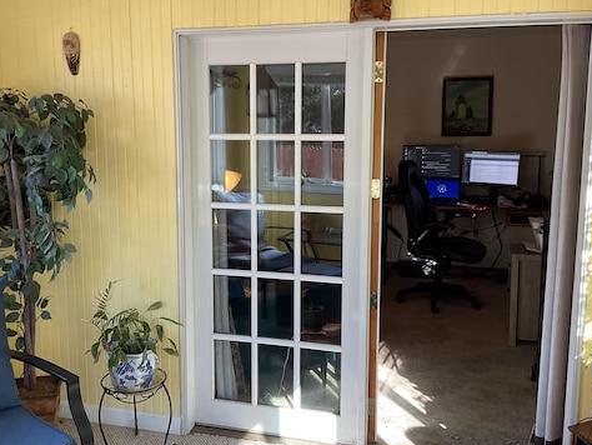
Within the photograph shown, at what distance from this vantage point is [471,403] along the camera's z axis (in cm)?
356

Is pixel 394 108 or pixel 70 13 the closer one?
pixel 70 13

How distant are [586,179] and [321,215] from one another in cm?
111

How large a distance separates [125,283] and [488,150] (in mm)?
4054

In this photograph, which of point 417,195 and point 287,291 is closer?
point 287,291

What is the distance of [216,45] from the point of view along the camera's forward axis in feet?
9.63

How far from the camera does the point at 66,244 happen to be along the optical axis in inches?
114

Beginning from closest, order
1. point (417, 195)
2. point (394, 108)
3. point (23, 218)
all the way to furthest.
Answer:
point (23, 218)
point (417, 195)
point (394, 108)

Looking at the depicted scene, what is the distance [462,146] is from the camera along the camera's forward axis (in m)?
6.14

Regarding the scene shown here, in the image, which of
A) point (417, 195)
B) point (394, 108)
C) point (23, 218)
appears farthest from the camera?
point (394, 108)

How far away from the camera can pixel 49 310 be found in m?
3.24

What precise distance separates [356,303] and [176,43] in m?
1.45

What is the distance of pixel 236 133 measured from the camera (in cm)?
298

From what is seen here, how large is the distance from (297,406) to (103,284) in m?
1.14

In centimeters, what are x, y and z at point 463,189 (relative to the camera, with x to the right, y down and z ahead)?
(159, -31, 611)

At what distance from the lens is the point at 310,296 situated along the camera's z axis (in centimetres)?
303

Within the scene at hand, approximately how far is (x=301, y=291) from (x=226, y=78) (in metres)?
1.07

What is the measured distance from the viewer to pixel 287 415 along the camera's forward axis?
3126mm

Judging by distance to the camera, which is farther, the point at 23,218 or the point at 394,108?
the point at 394,108

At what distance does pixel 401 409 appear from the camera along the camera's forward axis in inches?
137

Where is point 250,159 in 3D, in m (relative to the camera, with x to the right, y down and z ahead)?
(-0.21, -0.30, 2.97)

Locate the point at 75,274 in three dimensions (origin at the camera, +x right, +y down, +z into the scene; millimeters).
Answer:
(-1117, 263, 3187)

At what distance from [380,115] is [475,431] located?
1.67m
